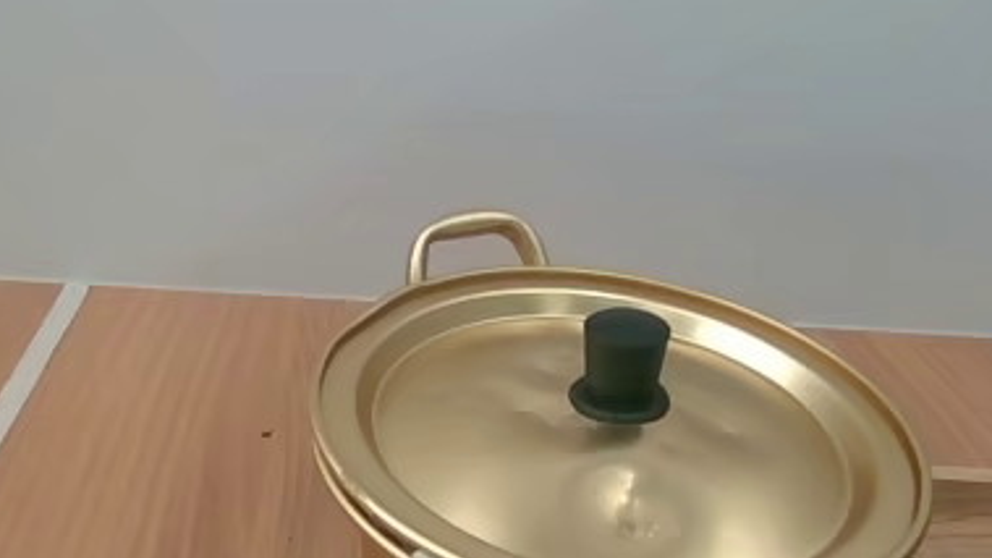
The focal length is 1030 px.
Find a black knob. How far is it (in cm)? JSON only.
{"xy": [624, 394], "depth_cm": 27.9}
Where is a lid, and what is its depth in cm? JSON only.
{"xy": [629, 449], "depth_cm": 27.0}
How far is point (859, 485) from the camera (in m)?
0.27
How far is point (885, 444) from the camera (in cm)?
28.7
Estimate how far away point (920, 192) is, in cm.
46.9
